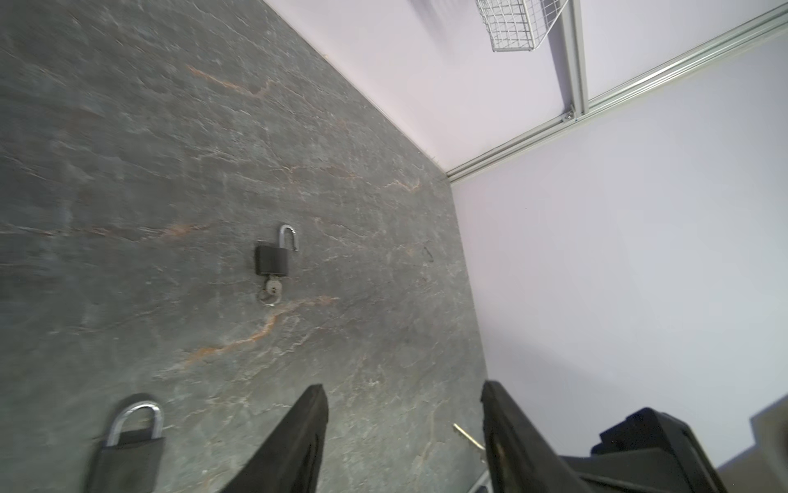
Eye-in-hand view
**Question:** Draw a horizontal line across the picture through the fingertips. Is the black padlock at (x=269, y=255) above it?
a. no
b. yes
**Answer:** b.

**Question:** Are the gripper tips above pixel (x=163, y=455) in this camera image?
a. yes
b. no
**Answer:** a.

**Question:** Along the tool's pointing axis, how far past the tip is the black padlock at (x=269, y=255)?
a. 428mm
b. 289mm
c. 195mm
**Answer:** c.

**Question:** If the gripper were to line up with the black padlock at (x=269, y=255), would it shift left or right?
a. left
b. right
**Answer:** a.

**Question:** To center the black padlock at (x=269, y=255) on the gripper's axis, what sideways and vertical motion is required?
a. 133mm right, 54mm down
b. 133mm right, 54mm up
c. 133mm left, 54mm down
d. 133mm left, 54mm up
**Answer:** c.

